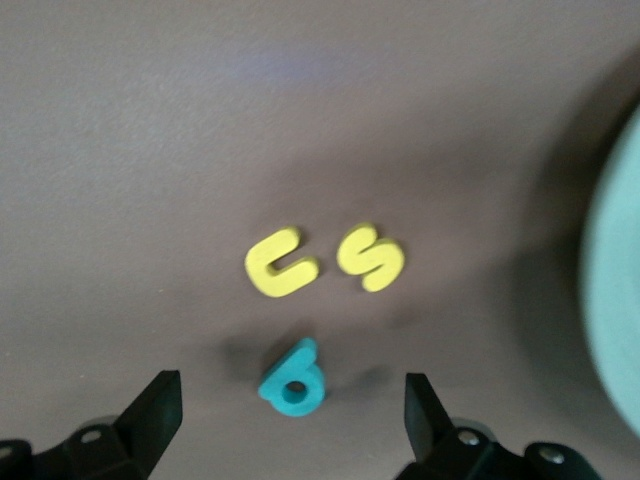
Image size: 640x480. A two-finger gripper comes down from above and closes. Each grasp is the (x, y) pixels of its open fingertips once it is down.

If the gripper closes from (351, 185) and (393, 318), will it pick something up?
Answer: Yes

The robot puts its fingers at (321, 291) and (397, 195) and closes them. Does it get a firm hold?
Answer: No

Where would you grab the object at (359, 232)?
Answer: [[319, 200], [412, 310]]

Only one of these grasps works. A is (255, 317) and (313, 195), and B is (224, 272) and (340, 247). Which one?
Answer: A

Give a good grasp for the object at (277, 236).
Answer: [[263, 201], [298, 314]]

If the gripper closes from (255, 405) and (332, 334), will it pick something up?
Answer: Yes

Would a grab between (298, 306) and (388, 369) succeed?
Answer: No

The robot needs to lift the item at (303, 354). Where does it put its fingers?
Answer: [[260, 343], [340, 411]]

